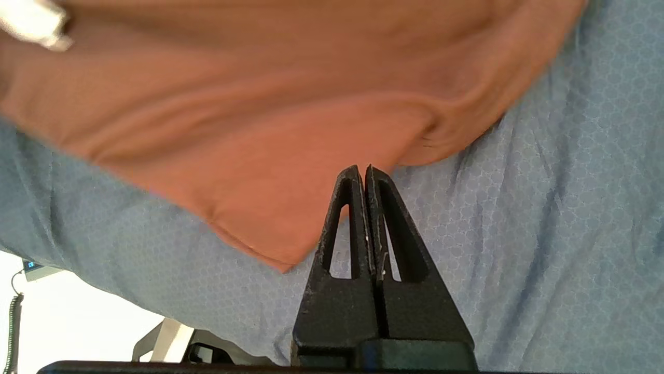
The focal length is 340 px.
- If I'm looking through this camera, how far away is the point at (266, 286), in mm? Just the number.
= 268
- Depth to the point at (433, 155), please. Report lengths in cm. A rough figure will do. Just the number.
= 22
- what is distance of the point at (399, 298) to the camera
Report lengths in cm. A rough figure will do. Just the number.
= 8
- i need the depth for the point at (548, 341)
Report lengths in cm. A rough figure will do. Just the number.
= 21
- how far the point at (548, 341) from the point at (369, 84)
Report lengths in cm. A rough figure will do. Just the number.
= 20
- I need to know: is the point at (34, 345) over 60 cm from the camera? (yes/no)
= yes
